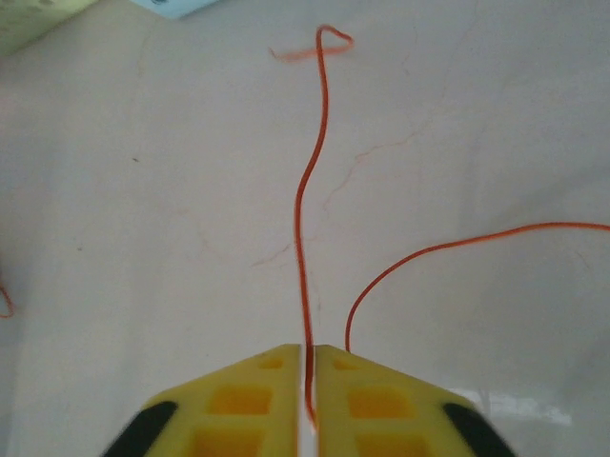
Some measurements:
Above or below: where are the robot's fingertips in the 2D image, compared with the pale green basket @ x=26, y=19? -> below
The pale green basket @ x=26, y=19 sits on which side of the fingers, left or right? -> left
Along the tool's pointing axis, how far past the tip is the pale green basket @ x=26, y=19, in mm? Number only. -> 229
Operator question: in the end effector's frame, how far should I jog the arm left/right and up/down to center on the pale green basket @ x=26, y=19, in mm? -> 199 to the left and 86 up
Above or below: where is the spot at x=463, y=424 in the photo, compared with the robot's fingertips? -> below
